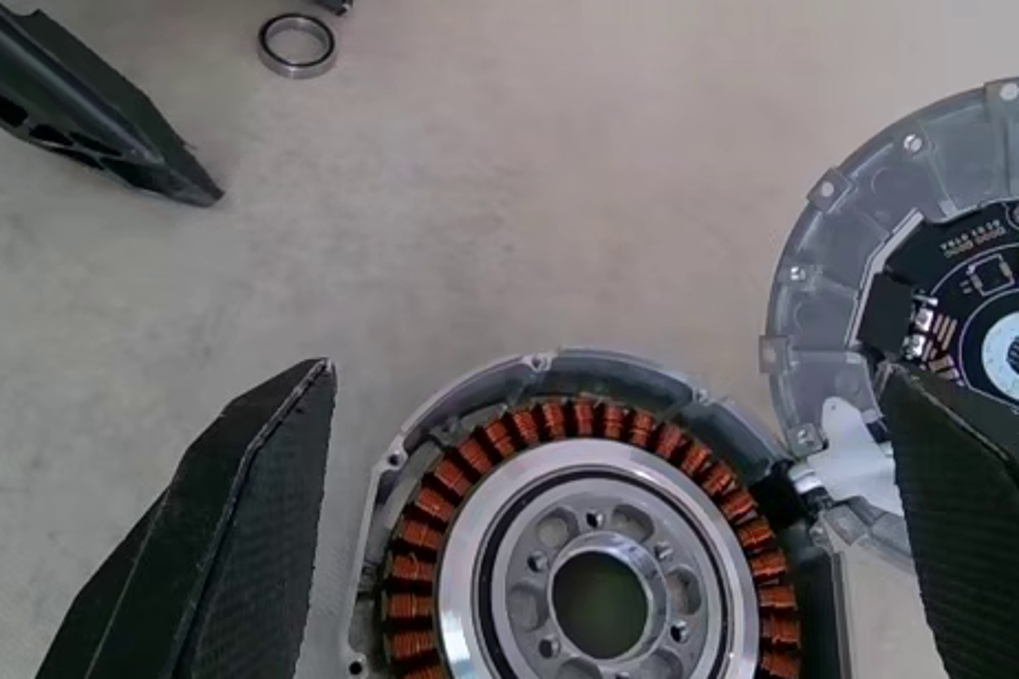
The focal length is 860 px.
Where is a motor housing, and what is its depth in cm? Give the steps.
Position in the image: (601, 587)
Endpoints: (358, 572), (839, 572)
Size in the image = 839 - 358 = 481 px
Real size ≈ 8.2 cm
Depth = focal length × real size / size in the image = 860 × 8.2 / 481 = 14.7 cm
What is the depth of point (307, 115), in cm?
20.8
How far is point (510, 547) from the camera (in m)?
0.139
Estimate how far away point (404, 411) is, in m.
0.175
